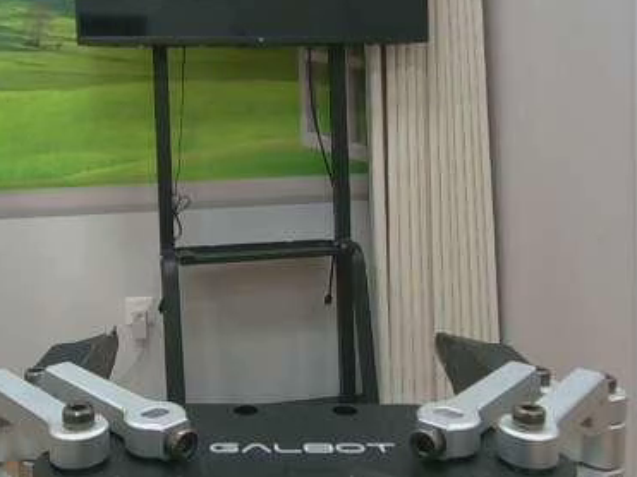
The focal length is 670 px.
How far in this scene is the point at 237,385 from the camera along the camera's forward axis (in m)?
2.108

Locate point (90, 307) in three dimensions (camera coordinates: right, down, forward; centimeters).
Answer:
(-68.4, 21.0, 197.1)

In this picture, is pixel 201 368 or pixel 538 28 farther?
pixel 201 368

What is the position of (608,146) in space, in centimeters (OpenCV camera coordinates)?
(67.4, -21.8, 163.3)

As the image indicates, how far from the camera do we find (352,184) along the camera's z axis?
6.937ft

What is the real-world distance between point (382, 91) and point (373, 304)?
25.20 inches

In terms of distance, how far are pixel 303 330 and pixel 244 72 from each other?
819 mm

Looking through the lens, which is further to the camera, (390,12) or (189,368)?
(189,368)

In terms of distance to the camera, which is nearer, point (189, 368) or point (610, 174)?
point (610, 174)

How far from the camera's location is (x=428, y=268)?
2.063 m

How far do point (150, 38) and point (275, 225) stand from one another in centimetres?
69.1

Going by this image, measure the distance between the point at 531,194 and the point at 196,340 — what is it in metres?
1.064

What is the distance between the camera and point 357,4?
1.820 metres

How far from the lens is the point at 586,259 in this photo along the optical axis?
5.735 feet

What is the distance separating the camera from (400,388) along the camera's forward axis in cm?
207.4

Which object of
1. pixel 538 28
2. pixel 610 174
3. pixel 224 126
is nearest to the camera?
pixel 610 174

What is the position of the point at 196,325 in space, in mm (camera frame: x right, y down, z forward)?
(-375, 265, 2055)

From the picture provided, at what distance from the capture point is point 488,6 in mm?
2044

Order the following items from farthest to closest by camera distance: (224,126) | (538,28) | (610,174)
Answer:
(224,126) > (538,28) > (610,174)

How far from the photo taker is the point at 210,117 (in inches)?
78.31

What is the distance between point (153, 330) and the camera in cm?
201.0

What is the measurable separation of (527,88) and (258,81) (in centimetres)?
77.0

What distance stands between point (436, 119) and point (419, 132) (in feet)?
0.214
